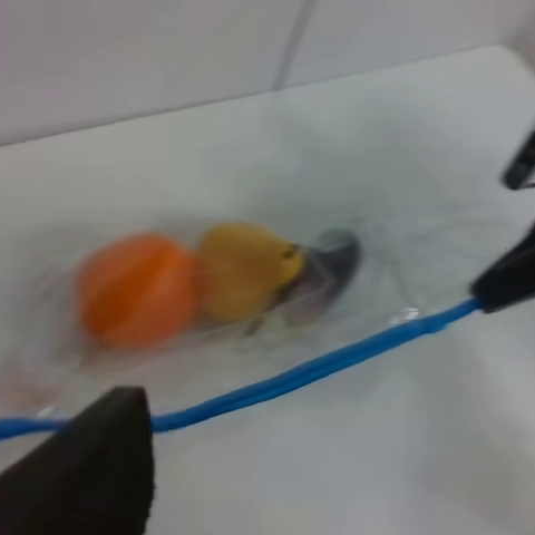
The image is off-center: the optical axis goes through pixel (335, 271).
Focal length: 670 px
What is the 3D position of the blue strip relative to the camera, given as x, y, z in inches with axes x right, y down, z forward? -> [-7.7, 3.7, 16.0]
